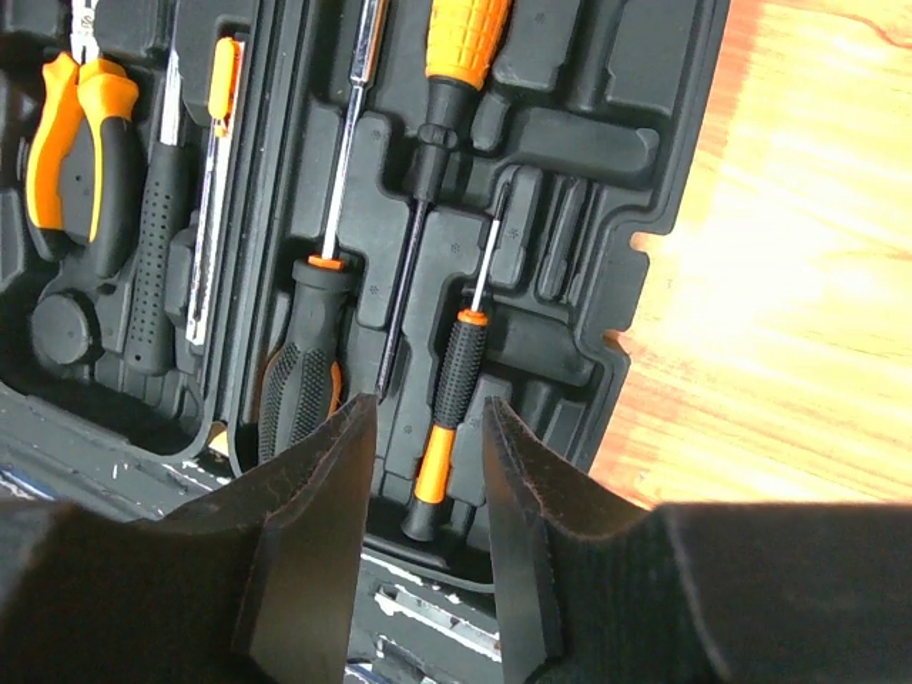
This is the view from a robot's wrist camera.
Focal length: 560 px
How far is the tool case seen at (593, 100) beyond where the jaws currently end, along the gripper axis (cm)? 9.9 centimeters.
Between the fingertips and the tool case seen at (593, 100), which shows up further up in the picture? The tool case seen at (593, 100).
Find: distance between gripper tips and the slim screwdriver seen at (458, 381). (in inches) 2.3 inches.
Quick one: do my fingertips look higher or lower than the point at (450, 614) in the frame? Higher.
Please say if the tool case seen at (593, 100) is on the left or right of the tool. Right.
